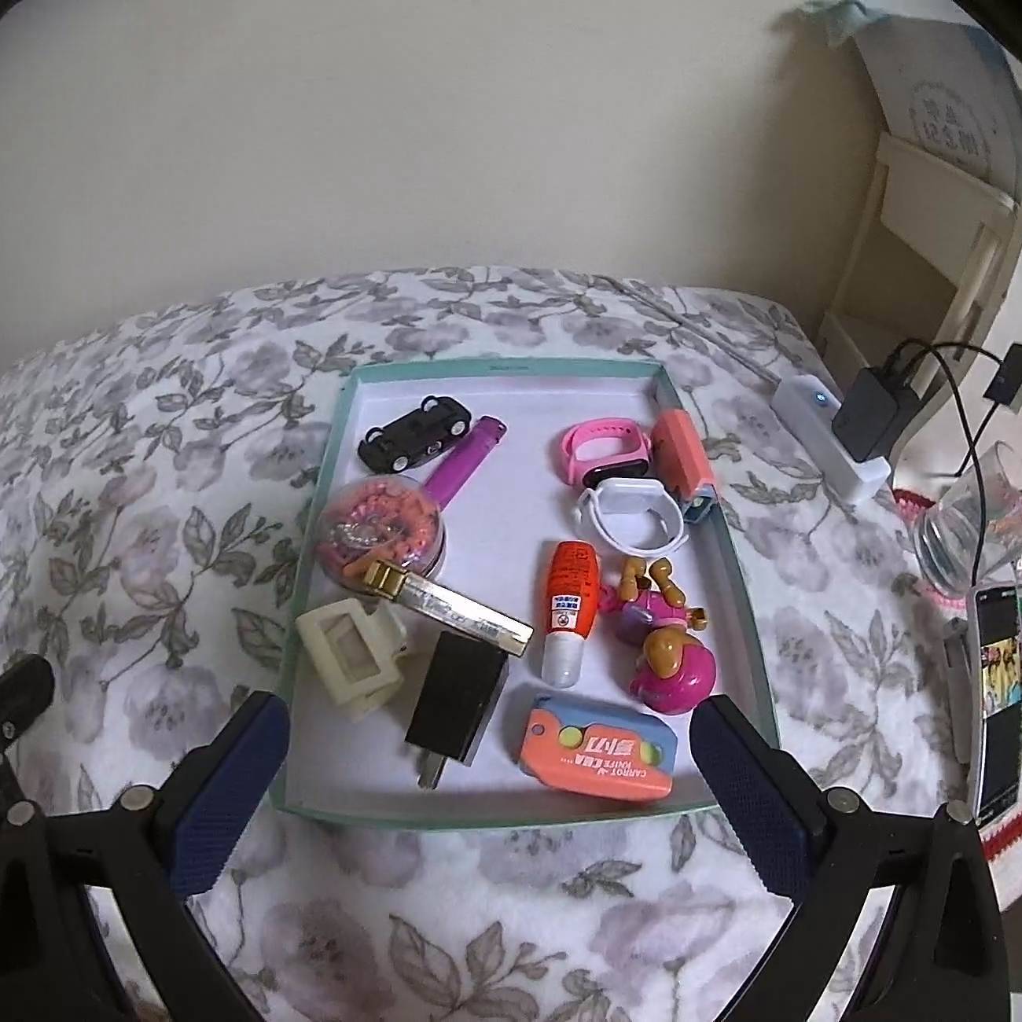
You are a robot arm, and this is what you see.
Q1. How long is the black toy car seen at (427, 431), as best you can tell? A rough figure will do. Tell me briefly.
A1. 7 cm.

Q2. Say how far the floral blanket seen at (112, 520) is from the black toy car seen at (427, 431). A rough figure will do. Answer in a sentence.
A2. It comes to 27 cm.

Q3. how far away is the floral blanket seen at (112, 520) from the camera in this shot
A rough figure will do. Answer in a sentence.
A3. Its depth is about 30 cm.

